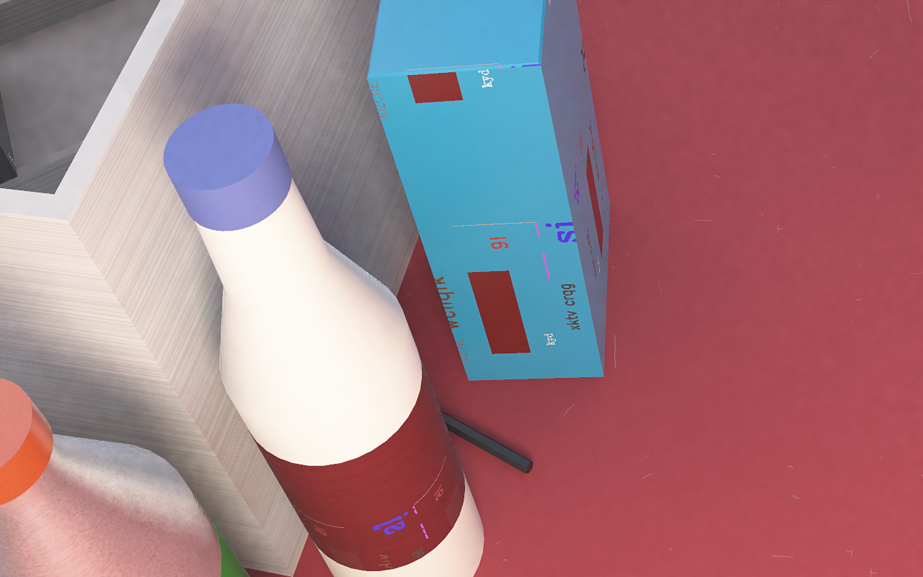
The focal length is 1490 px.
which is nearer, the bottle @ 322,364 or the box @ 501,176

the bottle

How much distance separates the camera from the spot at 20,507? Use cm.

37.3 centimeters

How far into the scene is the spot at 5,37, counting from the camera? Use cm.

66.0 centimeters

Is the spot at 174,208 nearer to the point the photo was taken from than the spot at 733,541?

yes

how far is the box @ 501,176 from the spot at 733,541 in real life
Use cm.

16.3 centimeters

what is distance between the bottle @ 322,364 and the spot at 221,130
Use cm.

7.9 centimeters

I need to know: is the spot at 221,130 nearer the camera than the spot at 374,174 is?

yes

